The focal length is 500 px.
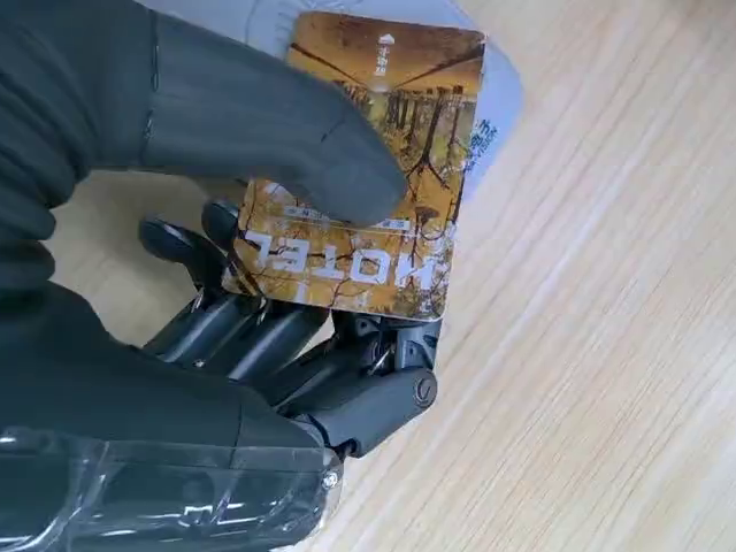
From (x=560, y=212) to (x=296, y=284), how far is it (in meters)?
0.138

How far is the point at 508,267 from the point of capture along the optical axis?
207 millimetres

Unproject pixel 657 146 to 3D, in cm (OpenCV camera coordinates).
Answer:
(13.2, -5.9, 21.9)

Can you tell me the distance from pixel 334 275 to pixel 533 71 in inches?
5.42

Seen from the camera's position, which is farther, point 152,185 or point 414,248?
point 152,185

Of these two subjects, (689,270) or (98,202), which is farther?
(689,270)

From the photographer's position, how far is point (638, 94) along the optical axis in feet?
0.699

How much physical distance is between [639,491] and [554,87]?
0.658 feet

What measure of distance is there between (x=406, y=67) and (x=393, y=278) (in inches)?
2.14

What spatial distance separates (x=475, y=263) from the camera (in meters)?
0.203

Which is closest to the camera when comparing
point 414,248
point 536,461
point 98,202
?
point 414,248

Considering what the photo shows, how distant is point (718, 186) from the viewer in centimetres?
23.0

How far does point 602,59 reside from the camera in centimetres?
20.6

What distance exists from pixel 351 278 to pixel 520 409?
0.134m

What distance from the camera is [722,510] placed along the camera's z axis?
0.258 m

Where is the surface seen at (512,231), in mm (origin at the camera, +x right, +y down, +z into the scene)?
(61, -18, 205)

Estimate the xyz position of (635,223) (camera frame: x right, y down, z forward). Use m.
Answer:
(0.123, -0.024, 0.221)

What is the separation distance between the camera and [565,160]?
208 millimetres

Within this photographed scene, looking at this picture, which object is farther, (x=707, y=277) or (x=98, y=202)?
(x=707, y=277)

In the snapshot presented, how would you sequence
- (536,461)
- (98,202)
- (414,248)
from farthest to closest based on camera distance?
(536,461), (98,202), (414,248)

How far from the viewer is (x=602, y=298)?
0.726 ft

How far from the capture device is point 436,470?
0.683 feet

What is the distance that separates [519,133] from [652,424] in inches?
6.27
